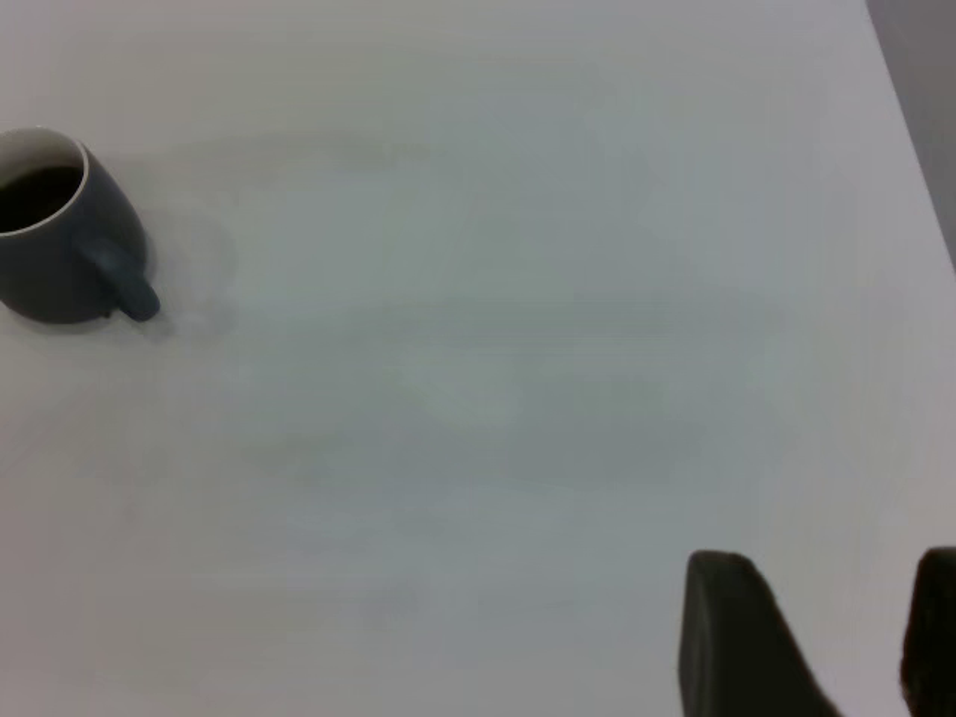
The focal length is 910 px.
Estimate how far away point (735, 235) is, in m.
0.599
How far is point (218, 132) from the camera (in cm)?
63.5
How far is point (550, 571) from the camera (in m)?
0.485
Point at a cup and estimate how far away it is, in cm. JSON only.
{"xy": [61, 254], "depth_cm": 50.0}
